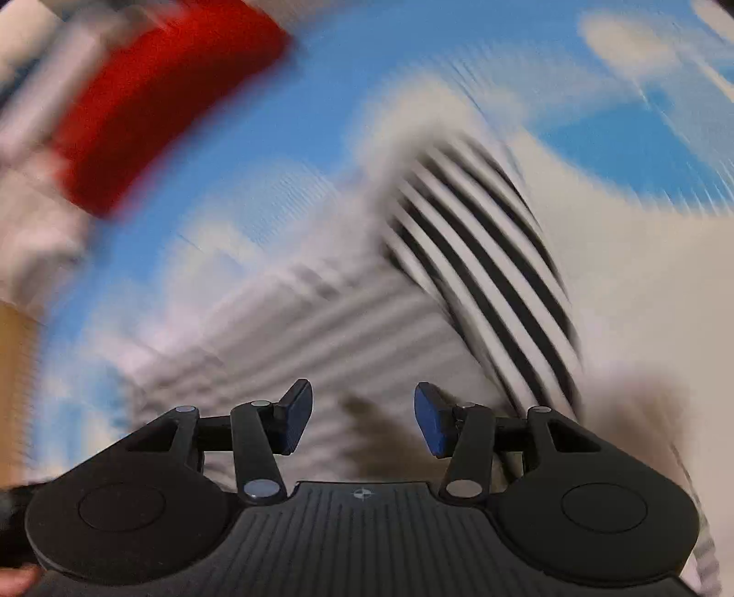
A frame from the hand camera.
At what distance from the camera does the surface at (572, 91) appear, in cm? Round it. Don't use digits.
twenty-two centimetres
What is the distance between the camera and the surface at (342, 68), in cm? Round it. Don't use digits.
thirty-nine centimetres
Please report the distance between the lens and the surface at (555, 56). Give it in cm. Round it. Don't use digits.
twenty-four centimetres
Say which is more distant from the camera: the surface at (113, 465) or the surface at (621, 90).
the surface at (621, 90)
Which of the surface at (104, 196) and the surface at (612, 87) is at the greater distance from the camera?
the surface at (104, 196)
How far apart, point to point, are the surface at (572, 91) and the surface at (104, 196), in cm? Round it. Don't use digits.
eighty-four centimetres
